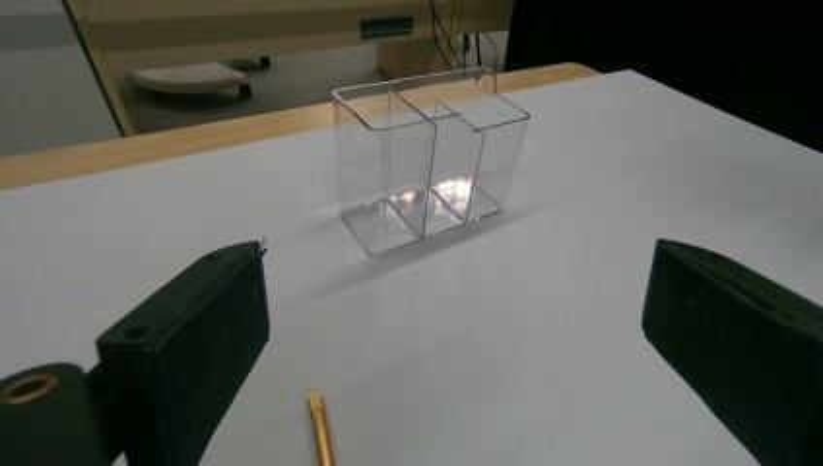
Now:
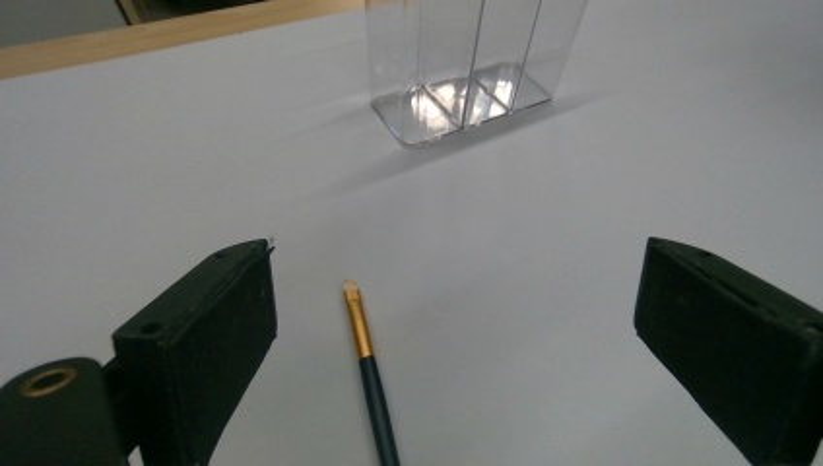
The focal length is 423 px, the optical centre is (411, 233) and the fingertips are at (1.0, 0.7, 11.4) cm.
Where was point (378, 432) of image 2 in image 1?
out of view
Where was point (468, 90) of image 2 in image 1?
[427, 201]
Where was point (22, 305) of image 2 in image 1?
out of view
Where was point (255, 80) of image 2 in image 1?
[234, 192]
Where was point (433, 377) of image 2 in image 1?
out of view
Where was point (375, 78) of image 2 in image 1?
[344, 191]
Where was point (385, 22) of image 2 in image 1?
[352, 140]
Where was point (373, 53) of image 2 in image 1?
[342, 168]
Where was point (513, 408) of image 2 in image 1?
out of view
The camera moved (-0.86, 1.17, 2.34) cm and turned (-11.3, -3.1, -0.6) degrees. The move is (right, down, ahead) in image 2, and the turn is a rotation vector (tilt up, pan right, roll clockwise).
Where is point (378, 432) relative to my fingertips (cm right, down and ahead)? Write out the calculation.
Match in image 1: out of view, so can't triangulate
Depth ≈ 16.7 cm
Right of the camera = (x − centre x) × depth ÷ focal length = (378 − 411) × 16.7 ÷ 423 = -1.3 cm
Down from the camera = (y − centre y) × depth ÷ focal length = (432 − 233) × 16.7 ÷ 423 = 7.9 cm
From the fingertips = (right, down, depth) − fingertips = (-1.3, 7.9, 16.7) − (1.0, 0.7, 11.4) = (-2.3, 7.2, 5.3) cm
Would the fingertips close on that exact spot? no
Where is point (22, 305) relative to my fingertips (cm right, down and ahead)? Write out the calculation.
Match in image 1: out of view, so can't triangulate
Depth ≈ 19.6 cm
Right of the camera ≈ -18.3 cm
Down from the camera ≈ 3.4 cm
From the fingertips = (right, down, depth) − fingertips = (-18.3, 3.4, 19.6) − (1.0, 0.7, 11.4) = (-19.3, 2.7, 8.2) cm
Would the fingertips close on that exact spot? no
